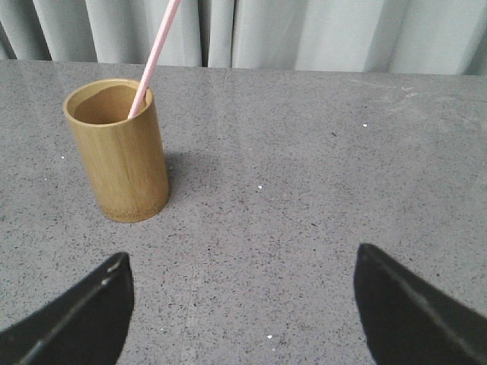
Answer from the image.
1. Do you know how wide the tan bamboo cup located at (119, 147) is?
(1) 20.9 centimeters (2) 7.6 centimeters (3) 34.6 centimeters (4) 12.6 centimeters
2
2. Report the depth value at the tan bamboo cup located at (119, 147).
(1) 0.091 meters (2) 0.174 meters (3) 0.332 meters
3
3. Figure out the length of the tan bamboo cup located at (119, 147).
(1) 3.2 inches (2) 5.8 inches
2
